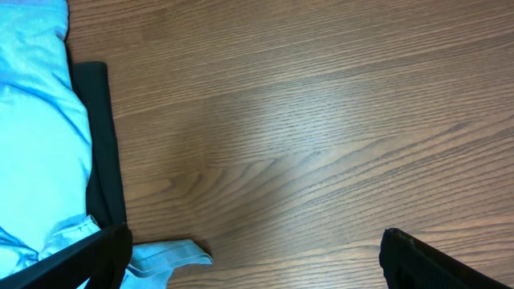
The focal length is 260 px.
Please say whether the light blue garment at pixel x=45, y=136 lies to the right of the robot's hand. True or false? false
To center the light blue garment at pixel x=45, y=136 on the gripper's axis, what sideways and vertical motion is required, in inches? 9.8 inches to the left, then 2.0 inches down
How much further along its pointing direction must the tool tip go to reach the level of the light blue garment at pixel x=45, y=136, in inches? about 8.0 inches
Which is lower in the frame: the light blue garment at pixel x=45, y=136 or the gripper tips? the gripper tips
